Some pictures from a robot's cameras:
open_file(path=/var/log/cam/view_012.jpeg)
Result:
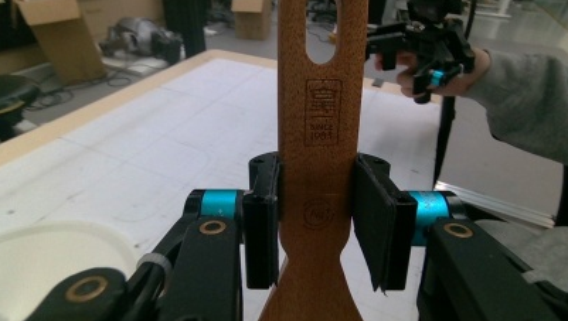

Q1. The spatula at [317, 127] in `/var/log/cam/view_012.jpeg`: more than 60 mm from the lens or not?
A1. yes

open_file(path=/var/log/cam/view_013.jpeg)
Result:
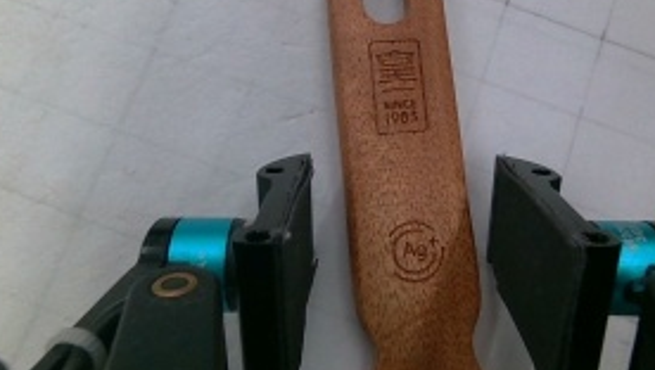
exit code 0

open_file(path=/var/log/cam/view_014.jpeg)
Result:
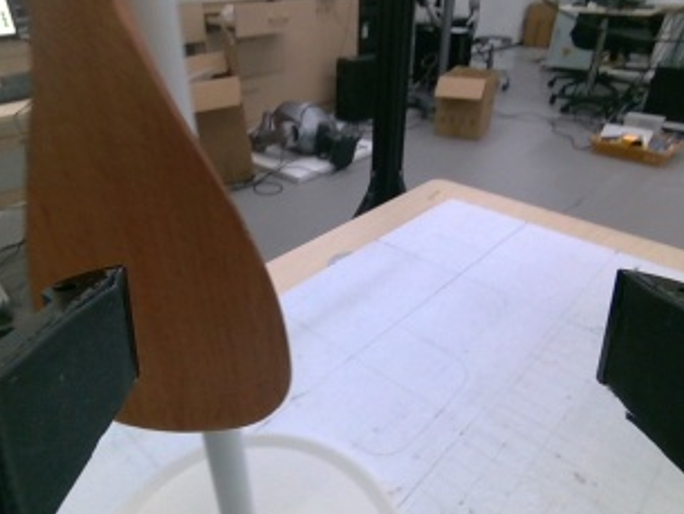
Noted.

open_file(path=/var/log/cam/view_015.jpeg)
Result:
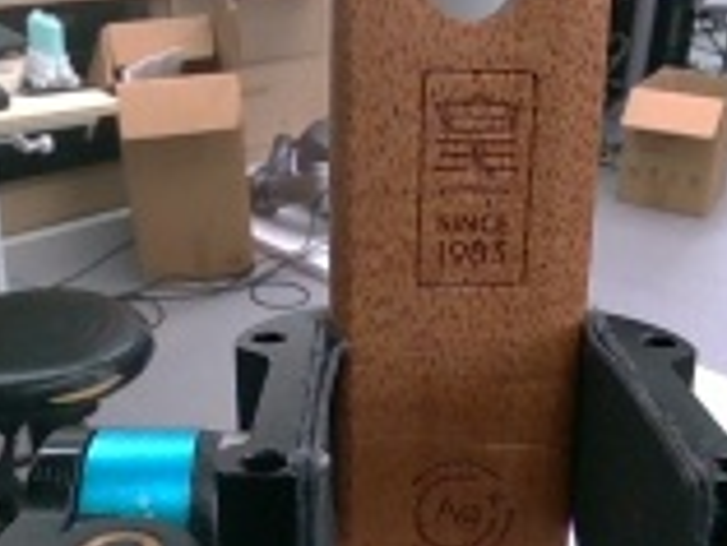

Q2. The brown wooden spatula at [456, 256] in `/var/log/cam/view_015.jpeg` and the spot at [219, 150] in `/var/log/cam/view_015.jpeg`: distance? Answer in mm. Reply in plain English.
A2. Around 2351 mm.

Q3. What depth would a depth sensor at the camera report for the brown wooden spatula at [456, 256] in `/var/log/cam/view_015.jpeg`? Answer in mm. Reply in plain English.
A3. I'd say 94 mm.

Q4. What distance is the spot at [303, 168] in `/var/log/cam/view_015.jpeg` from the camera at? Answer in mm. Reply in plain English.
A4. The spot at [303, 168] in `/var/log/cam/view_015.jpeg` sits about 2815 mm away.

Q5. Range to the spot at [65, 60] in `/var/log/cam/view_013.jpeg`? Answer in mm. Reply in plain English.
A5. It's about 117 mm away.

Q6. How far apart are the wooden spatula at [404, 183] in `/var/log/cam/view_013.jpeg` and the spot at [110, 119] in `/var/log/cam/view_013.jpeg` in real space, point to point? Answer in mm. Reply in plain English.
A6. Around 68 mm, point to point.

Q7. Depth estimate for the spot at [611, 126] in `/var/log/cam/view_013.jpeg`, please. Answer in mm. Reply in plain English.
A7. 112 mm, roughly.

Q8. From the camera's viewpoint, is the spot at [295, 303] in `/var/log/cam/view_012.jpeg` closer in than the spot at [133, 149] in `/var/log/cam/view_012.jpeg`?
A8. yes

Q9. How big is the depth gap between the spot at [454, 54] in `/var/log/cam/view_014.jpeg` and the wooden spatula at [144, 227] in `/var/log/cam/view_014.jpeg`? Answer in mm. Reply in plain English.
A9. That's about 3767 mm.

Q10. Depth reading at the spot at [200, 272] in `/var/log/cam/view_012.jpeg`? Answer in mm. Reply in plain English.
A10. Roughly 55 mm.

